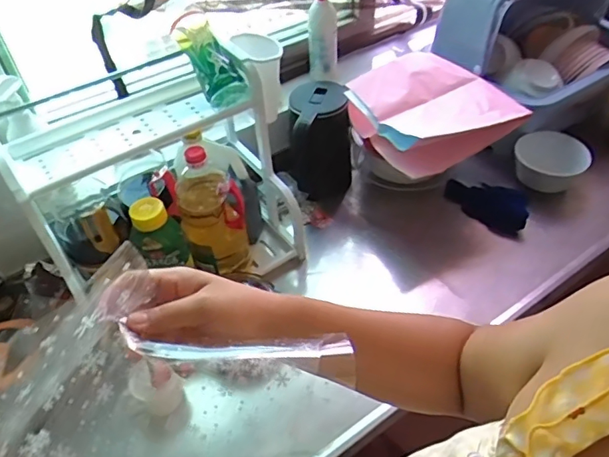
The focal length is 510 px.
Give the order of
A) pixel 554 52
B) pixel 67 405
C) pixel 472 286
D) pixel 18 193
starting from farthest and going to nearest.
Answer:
1. pixel 554 52
2. pixel 472 286
3. pixel 18 193
4. pixel 67 405

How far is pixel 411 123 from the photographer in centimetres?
94.1

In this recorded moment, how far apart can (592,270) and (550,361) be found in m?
0.720

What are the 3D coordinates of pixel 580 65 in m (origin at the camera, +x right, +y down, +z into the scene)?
(0.647, -0.383, 1.204)

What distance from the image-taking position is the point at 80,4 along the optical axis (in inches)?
33.58

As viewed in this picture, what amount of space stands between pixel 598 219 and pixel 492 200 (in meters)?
0.209

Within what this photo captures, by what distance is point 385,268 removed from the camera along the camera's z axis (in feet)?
3.189

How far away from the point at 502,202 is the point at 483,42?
370 millimetres

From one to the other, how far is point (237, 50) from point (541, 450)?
723 millimetres

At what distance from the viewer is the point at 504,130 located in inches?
38.00

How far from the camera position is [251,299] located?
429mm

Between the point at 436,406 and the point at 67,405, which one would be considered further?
the point at 436,406

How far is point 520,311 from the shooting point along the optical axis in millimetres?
897

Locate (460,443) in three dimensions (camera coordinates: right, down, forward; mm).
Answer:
(110, 151, 361)

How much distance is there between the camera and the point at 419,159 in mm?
921

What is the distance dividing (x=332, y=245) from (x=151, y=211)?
0.383 meters

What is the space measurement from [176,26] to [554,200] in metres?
0.803

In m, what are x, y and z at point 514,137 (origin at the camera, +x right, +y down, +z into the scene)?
(0.455, -0.198, 1.109)

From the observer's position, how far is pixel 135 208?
77.7 cm

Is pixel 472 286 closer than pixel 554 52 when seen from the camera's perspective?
Yes

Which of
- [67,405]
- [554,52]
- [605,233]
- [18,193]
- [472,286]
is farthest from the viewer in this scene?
[554,52]

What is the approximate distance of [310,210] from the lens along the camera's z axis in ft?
3.468

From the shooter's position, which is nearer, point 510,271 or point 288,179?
point 510,271
